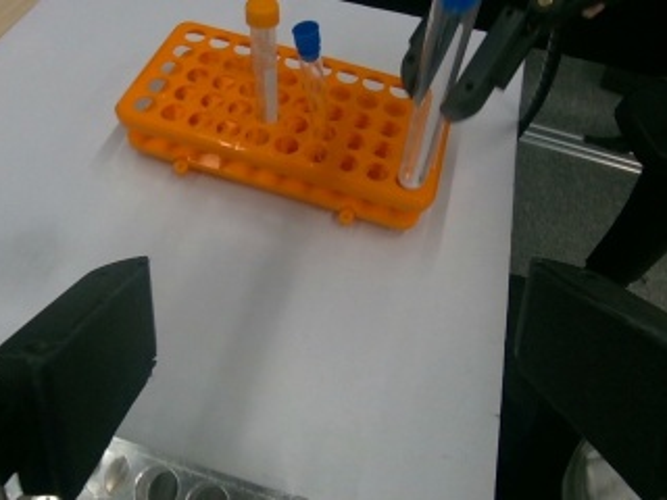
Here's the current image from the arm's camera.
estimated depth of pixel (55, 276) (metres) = 0.301
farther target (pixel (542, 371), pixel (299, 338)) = pixel (299, 338)
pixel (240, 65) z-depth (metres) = 0.364
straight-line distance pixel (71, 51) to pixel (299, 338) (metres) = 0.356
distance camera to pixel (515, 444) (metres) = 0.415
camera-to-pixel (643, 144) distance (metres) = 0.388
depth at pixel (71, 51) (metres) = 0.411
